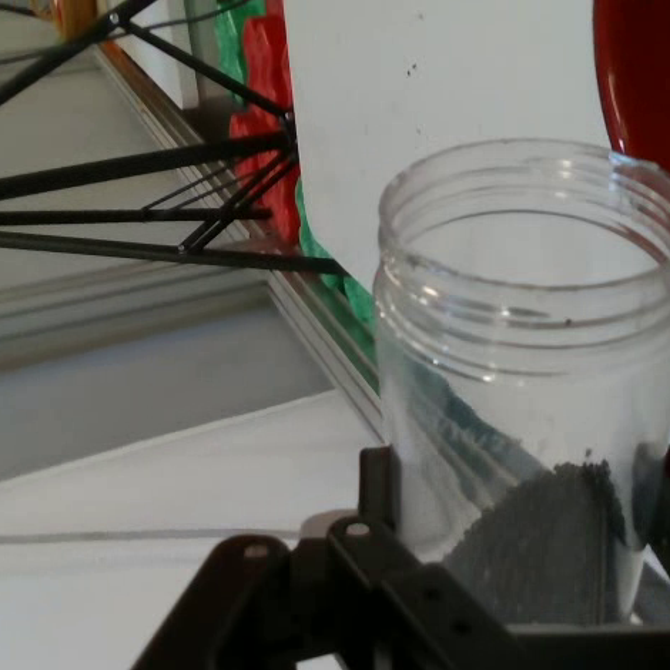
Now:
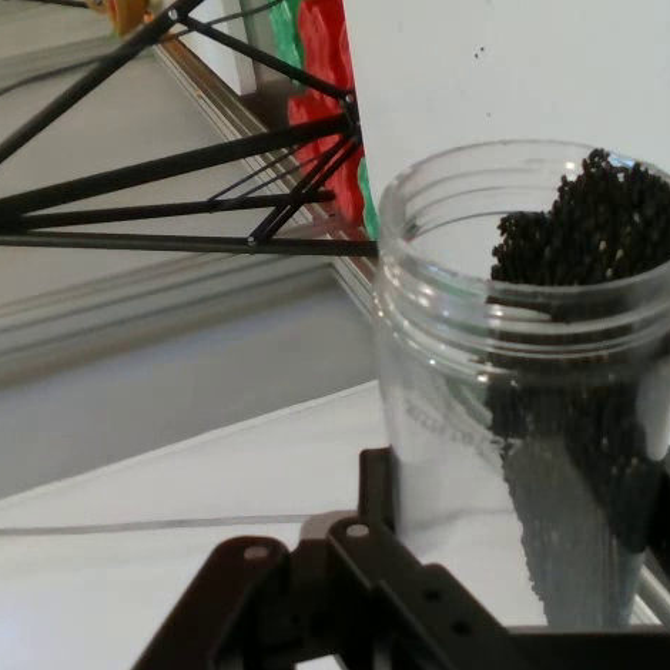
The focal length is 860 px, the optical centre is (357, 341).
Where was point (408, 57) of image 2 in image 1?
[346, 73]
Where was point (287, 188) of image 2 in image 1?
[222, 202]
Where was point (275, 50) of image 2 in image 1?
[219, 66]
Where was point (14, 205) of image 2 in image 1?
out of view
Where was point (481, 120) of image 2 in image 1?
[412, 136]
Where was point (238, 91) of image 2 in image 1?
[181, 106]
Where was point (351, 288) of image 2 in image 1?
[284, 306]
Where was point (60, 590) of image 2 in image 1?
out of view
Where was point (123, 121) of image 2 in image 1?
[62, 131]
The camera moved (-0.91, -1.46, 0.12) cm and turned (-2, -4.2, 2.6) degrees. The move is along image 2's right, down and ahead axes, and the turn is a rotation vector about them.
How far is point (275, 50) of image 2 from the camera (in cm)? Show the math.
In image 1: (219, 66)
Lens distortion: small
With the camera's turn undone = (219, 66) rotated by (2, 4.2, -2.6) degrees = (269, 41)
Shift in y = 41 − 50 = -9 px, too small to triangulate
Depth ≈ 126.3 cm
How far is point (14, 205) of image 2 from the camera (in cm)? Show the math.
In image 1: out of view, so can't triangulate
Depth ≈ 87.1 cm
